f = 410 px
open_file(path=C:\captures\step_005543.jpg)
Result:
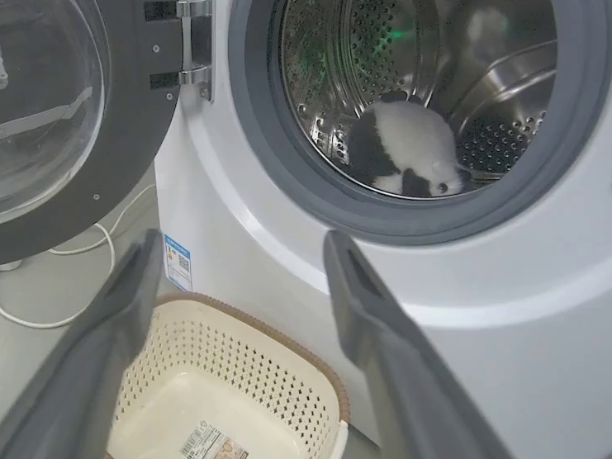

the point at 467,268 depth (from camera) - 393 millimetres.
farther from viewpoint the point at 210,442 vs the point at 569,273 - The point at 210,442.
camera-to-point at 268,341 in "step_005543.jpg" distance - 541 millimetres.
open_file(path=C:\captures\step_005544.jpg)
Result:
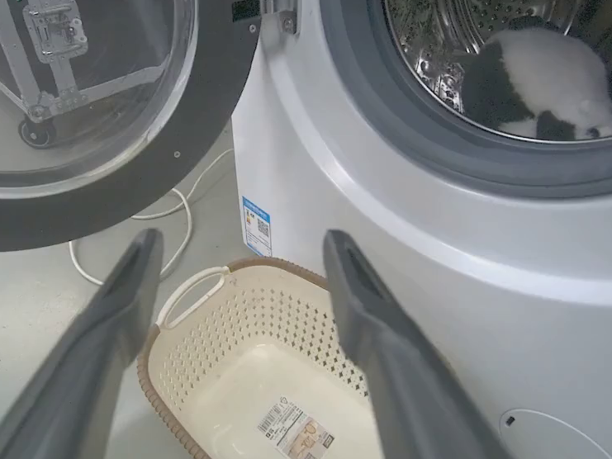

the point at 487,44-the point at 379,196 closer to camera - The point at 379,196.
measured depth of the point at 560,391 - 390 millimetres.
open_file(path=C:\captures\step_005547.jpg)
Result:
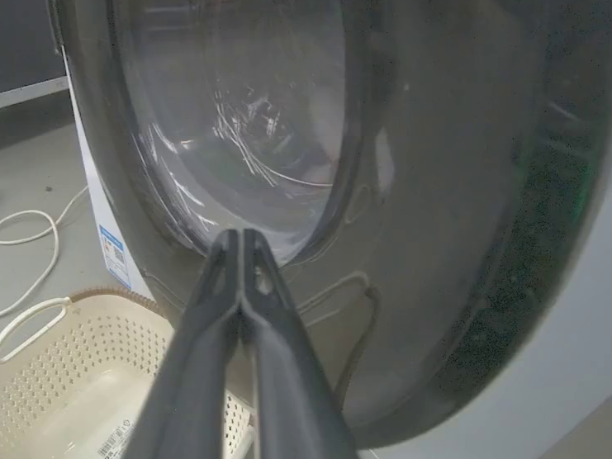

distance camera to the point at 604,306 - 238 millimetres.
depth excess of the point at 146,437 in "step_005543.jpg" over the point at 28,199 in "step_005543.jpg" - 199 millimetres.
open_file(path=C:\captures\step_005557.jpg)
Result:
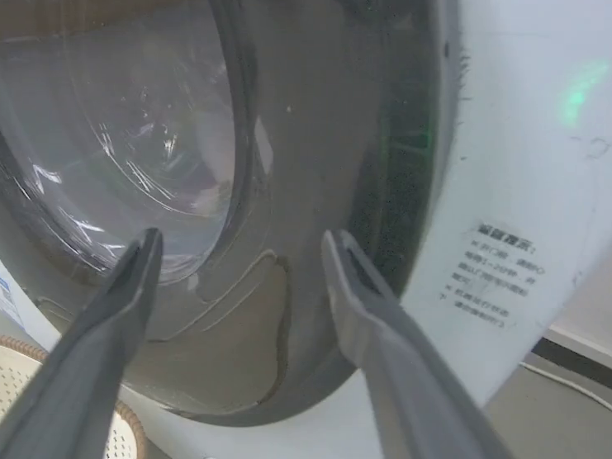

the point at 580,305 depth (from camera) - 733 millimetres.
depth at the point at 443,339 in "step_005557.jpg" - 216 millimetres.
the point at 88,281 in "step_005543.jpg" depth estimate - 745 millimetres.
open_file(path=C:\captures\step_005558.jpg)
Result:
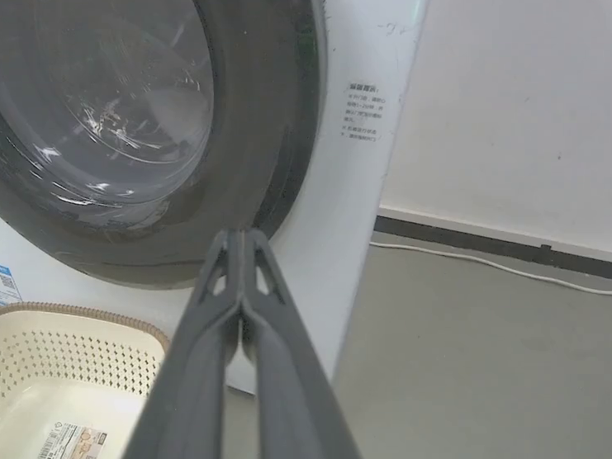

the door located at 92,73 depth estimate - 415 millimetres.
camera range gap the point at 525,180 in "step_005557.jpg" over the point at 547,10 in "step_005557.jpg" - 26 millimetres.
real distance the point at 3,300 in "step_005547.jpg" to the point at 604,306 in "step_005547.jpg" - 800 millimetres.
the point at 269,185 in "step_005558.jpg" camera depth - 339 millimetres.
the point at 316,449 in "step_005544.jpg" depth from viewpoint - 493 millimetres.
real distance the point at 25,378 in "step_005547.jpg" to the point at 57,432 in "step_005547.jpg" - 93 millimetres.
